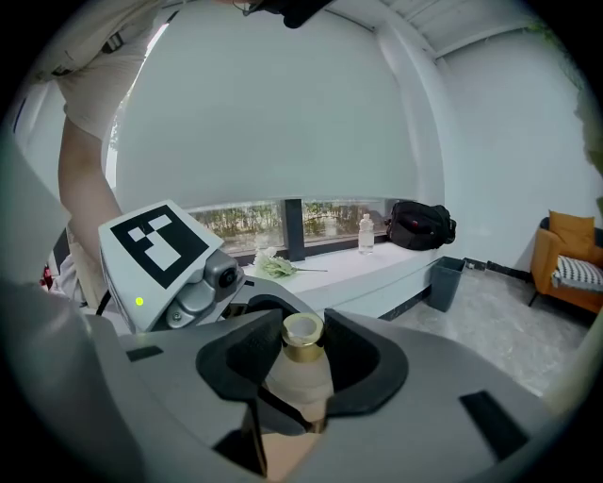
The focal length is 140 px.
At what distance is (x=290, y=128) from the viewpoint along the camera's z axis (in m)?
0.525

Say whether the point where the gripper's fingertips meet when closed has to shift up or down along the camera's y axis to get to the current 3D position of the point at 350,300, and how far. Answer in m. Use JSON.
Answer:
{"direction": "down", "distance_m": 0.185}

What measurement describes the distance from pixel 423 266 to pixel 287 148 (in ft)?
3.153

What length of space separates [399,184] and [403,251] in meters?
0.434

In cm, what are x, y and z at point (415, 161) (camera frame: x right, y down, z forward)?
(82.3, -57.6, 80.9)

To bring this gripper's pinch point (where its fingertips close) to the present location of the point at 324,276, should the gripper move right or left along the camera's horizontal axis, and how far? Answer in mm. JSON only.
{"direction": "right", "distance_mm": 87}

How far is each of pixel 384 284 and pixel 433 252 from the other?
1.557 feet

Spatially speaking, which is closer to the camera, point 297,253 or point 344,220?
point 297,253

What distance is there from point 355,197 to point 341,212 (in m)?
0.218

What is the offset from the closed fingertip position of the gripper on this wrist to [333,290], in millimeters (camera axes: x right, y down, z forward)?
(111, 121, 369)

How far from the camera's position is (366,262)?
617 mm

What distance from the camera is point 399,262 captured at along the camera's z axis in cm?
58.8

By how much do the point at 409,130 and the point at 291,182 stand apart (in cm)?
104.0

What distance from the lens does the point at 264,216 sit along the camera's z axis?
0.735 meters

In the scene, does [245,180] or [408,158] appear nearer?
[245,180]

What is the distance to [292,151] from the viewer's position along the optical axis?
1.793ft

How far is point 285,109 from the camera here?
50.1 centimetres

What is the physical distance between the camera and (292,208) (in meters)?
0.626

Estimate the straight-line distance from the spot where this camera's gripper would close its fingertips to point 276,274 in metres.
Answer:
0.441

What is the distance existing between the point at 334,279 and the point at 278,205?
1.524 ft

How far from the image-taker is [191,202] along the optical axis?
45.5 cm

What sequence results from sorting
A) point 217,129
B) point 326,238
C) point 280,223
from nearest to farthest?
point 217,129
point 280,223
point 326,238

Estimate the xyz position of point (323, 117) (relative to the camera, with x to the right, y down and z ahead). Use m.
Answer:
(0.099, -0.592, 0.559)

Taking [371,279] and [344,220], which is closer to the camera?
[371,279]

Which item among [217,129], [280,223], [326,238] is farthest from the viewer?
[326,238]

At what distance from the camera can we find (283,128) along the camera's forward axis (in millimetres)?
516

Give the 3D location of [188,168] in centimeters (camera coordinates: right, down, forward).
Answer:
(-44.1, -27.7, 42.8)
